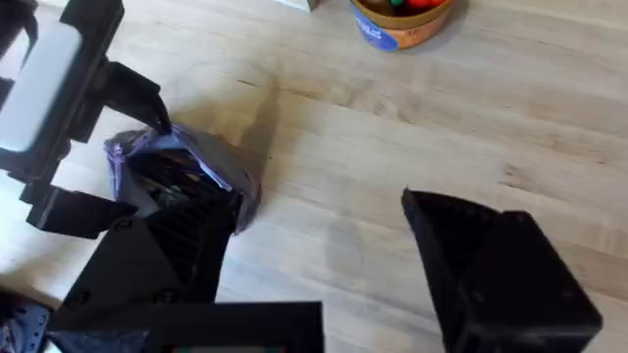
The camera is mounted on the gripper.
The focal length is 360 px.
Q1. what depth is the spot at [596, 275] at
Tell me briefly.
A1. 16.1in from the camera.

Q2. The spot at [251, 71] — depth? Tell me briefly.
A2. I'd estimate 20.2in.

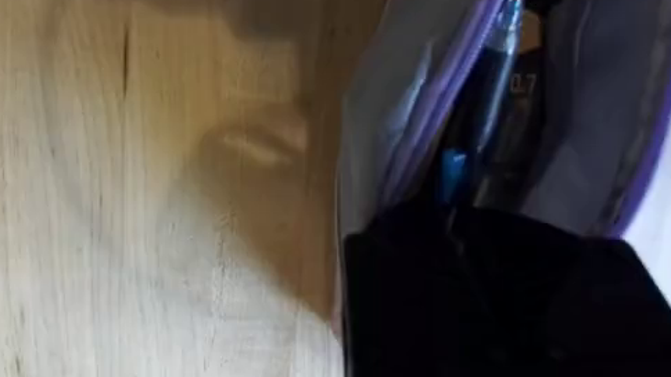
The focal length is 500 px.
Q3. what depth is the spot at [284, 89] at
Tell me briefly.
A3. 10.0in from the camera.

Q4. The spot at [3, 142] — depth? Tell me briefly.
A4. I'd estimate 9.7in.

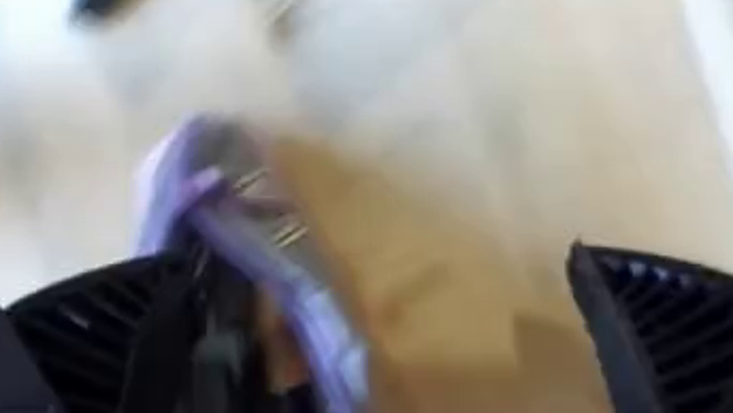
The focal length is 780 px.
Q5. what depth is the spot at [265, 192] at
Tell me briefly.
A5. 15.2in from the camera.

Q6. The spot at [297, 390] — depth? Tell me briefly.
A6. I'd estimate 15.4in.

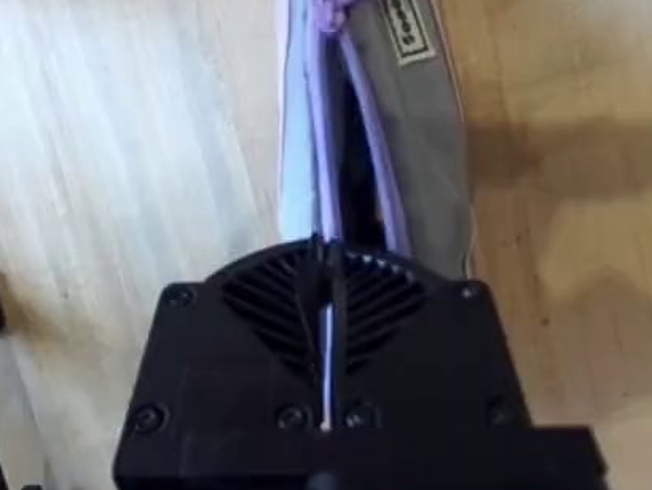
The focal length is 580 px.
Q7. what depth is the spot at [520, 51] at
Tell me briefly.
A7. 10.9in from the camera.

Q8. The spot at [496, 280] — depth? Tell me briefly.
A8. I'd estimate 11.9in.

